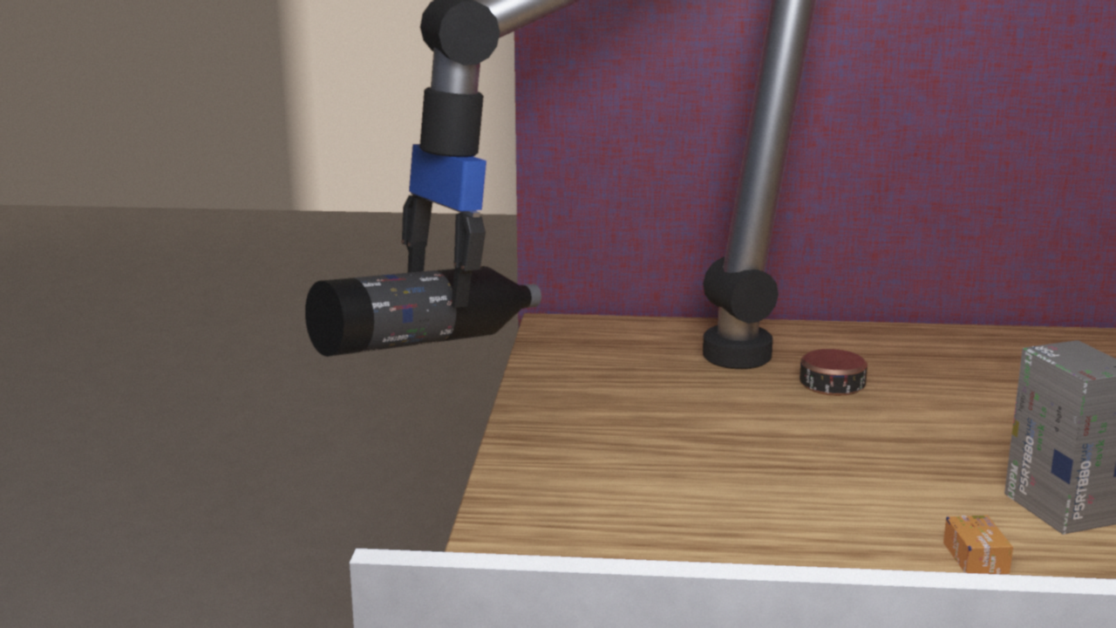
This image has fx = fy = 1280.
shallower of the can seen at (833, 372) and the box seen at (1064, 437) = the box
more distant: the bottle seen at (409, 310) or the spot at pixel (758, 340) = the spot at pixel (758, 340)
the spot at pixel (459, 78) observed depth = 146 centimetres
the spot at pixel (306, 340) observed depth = 444 centimetres
